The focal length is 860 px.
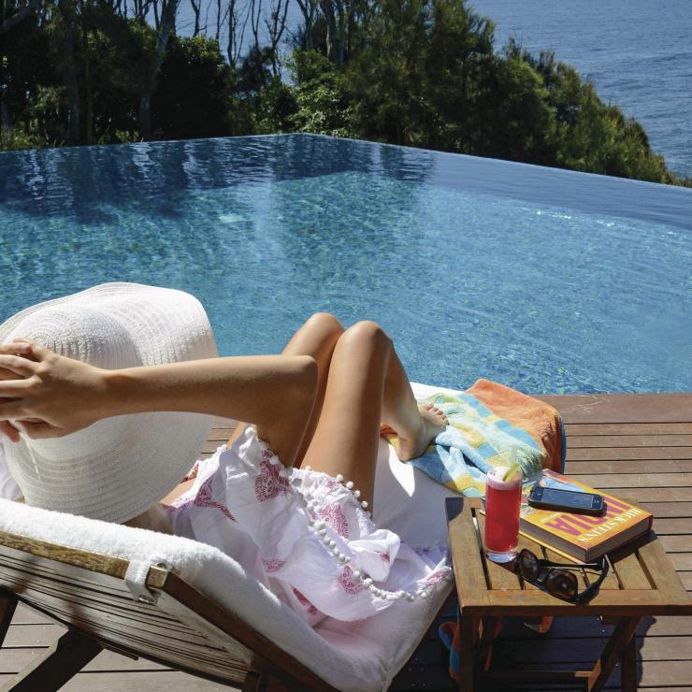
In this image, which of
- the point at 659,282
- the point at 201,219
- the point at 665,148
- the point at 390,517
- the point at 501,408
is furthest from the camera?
the point at 665,148

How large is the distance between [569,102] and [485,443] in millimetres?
13035

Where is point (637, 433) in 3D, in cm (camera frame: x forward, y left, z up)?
(301, -102, -31)

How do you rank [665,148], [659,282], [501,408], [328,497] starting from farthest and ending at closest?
[665,148], [659,282], [501,408], [328,497]

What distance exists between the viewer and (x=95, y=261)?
667 centimetres

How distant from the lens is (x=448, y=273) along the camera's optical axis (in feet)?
20.7

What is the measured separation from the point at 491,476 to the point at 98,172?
350 inches

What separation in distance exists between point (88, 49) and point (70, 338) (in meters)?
12.9

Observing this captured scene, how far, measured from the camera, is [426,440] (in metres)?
2.27

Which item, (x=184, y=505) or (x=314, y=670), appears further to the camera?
(x=184, y=505)

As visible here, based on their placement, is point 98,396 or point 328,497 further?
point 328,497

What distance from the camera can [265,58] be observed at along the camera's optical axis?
16.8 m

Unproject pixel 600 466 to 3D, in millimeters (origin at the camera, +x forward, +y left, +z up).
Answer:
(2803, -830, -392)

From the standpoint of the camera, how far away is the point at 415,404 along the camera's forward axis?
216 centimetres

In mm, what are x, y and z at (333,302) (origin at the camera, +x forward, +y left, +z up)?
(5957, 87, 301)

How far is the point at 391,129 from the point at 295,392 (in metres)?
13.2

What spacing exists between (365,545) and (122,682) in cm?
68

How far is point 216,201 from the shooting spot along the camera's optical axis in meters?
8.31

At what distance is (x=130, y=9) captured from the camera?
50.8 feet

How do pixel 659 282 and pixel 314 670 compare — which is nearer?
pixel 314 670

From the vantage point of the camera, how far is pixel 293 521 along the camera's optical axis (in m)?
1.53

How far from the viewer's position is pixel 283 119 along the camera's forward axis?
575 inches

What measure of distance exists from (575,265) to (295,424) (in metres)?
5.35
